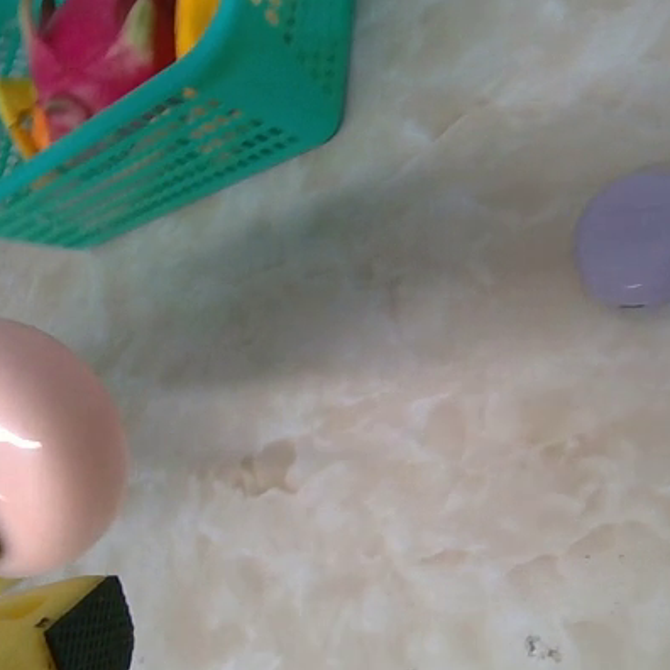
A card covers exactly one half of the image, right or left. Which half must it be if the pink case seen at <2, 445> is hidden?
left
If the purple case seen at <647, 239> is the target, which direction of camera turn would worsen the aim, left or right?
left
